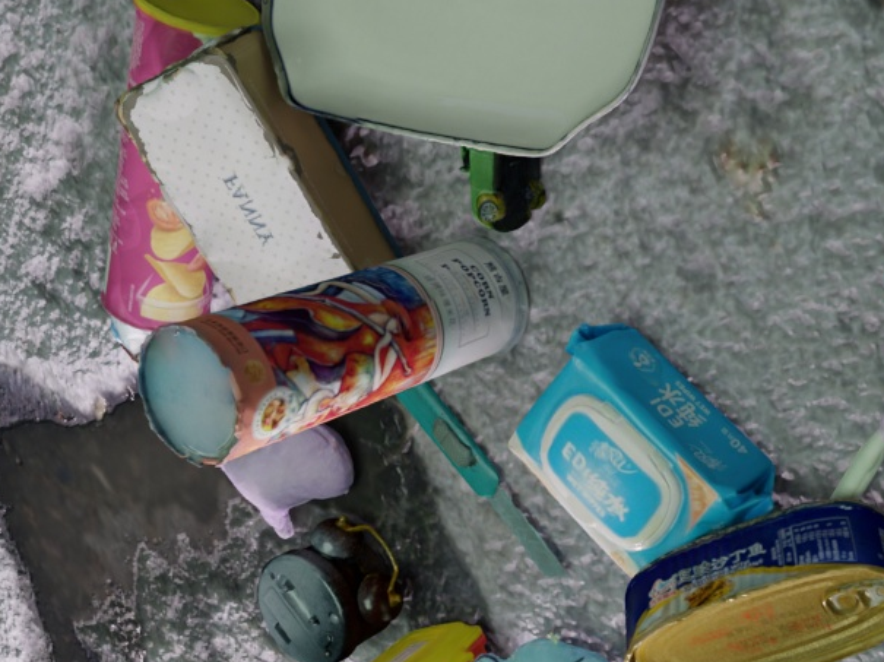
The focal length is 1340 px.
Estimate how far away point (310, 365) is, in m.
0.656
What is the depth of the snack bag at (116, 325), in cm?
93.5
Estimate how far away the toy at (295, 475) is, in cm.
89.1
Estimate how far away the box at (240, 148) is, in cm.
76.2
